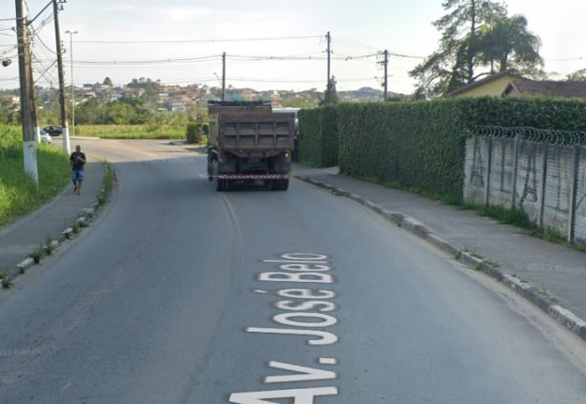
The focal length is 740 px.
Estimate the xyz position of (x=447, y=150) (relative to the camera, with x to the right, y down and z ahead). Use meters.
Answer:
(4.19, -1.39, 19.97)

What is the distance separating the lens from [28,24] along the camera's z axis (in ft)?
75.3

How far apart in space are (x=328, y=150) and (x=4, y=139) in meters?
14.6

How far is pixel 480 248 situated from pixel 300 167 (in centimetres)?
2441

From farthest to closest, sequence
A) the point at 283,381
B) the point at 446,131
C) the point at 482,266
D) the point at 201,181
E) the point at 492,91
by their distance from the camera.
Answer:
1. the point at 492,91
2. the point at 201,181
3. the point at 446,131
4. the point at 482,266
5. the point at 283,381

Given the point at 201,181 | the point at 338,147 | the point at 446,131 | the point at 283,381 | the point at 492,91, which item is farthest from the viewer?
the point at 492,91

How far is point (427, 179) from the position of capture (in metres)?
21.6

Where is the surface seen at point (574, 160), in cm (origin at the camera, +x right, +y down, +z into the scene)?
(492, -73, 1287)

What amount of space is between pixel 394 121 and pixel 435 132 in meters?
3.90

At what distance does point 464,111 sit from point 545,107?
80.2 inches

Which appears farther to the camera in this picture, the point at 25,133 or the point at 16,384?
the point at 25,133

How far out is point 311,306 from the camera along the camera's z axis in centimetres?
880

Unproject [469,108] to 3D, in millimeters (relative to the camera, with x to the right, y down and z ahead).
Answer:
(4503, -2383, 18712)

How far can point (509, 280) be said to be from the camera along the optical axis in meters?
10.1

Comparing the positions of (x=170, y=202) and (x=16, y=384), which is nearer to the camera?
(x=16, y=384)

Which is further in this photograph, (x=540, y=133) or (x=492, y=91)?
(x=492, y=91)

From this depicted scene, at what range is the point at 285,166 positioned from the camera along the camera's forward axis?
23.5m

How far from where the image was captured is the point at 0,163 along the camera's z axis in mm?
24121

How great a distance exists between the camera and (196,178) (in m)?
30.2

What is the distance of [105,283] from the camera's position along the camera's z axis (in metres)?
10.3

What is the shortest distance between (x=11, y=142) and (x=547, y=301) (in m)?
26.5

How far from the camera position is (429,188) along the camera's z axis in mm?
21510

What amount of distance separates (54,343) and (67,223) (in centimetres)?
967
